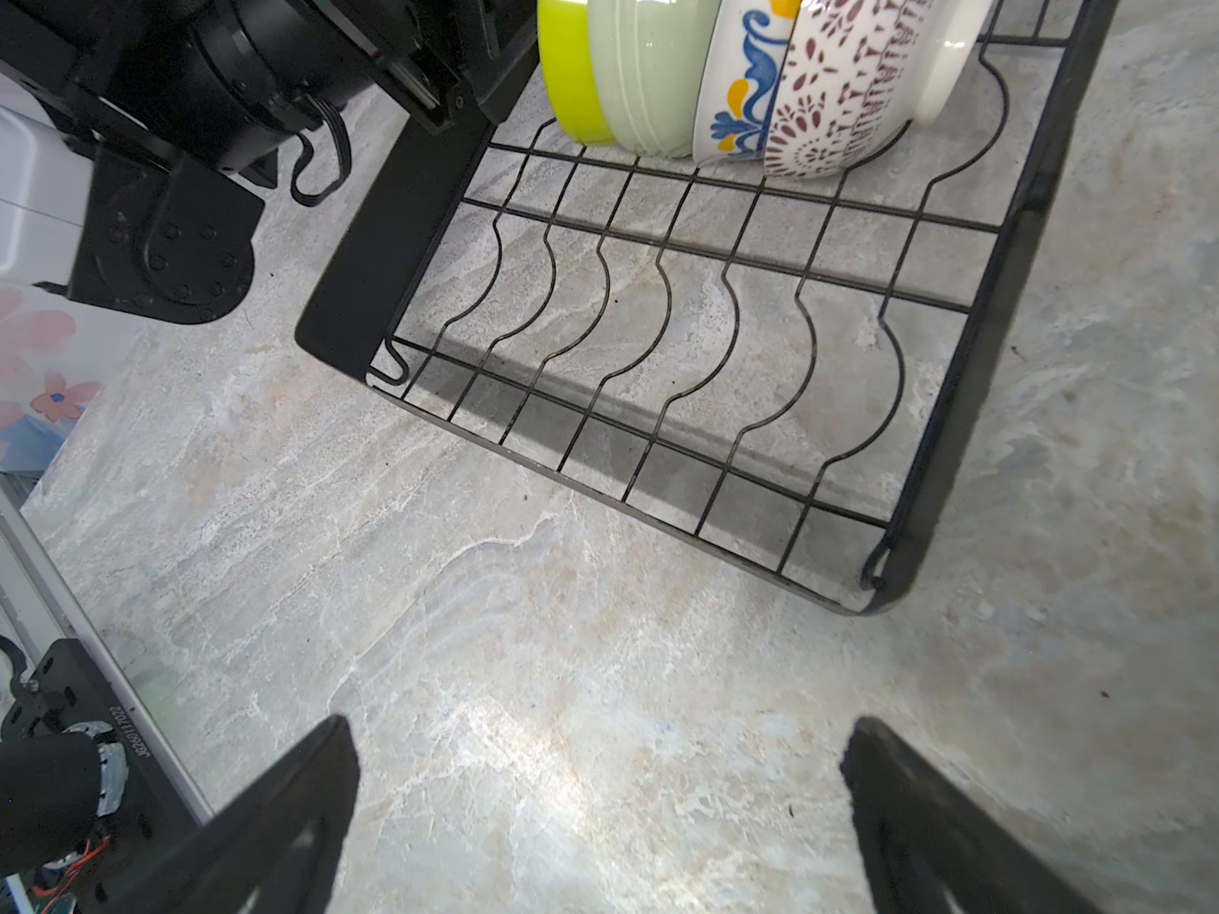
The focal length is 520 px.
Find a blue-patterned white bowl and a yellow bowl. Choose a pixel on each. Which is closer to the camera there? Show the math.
Blue-patterned white bowl: at (755, 21), depth ≈ 19.2 cm
Yellow bowl: at (559, 60), depth ≈ 23.6 cm
Comparison: 19.2 < 23.6
Closer to the camera: blue-patterned white bowl
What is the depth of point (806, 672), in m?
0.218
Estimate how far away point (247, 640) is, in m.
0.318
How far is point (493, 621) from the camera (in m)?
0.269
